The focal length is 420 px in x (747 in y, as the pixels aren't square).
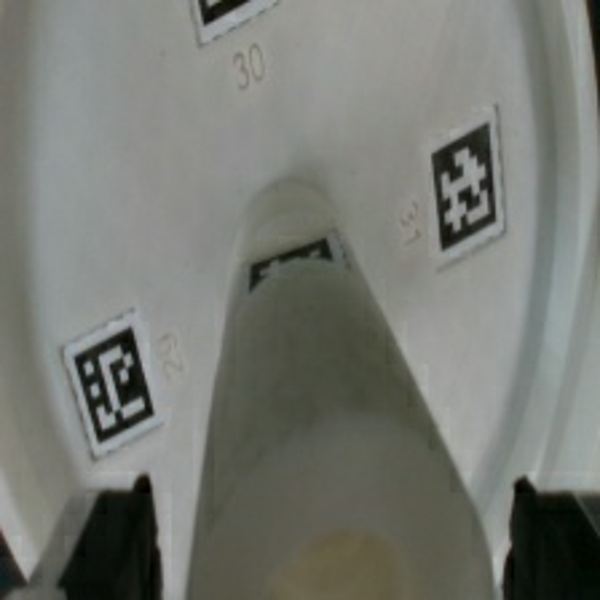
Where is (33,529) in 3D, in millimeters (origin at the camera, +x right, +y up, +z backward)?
(-87, -42, -136)

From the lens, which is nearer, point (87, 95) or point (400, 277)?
point (87, 95)

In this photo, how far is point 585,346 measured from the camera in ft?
0.473

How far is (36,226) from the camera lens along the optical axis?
130 mm

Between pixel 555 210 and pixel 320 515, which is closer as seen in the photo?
pixel 320 515

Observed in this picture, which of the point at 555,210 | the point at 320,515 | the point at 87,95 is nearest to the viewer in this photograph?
the point at 320,515

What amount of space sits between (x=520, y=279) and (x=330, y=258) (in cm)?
8.9

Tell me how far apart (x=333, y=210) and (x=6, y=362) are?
105 millimetres

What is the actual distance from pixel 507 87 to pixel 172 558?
0.148 m

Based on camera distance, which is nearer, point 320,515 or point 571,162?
point 320,515

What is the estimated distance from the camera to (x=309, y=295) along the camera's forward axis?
75 mm

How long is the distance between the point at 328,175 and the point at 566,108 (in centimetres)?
7.7

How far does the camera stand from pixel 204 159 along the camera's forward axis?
13.3 cm

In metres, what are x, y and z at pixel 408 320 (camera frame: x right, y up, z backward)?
(0.037, -0.005, -0.151)

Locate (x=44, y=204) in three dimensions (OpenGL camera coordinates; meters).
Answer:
(-0.079, 0.015, -0.129)

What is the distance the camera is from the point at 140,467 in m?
0.148

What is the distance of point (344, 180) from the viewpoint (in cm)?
14.0

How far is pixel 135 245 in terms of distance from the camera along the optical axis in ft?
0.441

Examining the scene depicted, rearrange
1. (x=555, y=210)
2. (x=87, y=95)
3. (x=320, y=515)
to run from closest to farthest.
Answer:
(x=320, y=515) < (x=87, y=95) < (x=555, y=210)

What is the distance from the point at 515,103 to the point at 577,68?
0.018m

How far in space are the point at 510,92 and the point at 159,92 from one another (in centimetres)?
11.2

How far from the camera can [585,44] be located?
0.418ft

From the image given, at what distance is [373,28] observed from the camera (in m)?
0.132
